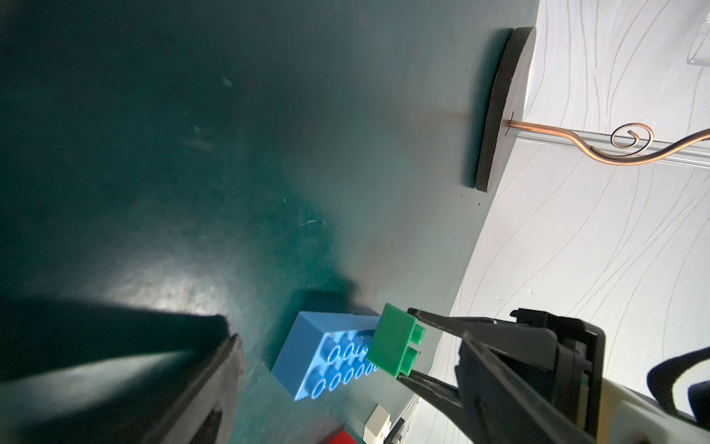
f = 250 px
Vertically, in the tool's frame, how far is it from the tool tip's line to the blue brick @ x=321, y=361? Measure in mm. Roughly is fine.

26 mm down

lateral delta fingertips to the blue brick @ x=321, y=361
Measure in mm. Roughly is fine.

15 mm left

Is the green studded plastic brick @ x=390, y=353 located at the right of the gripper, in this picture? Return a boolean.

true

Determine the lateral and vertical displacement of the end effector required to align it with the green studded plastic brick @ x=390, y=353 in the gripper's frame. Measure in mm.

21 mm right; 39 mm down

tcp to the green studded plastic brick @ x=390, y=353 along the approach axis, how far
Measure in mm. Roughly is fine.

29 mm

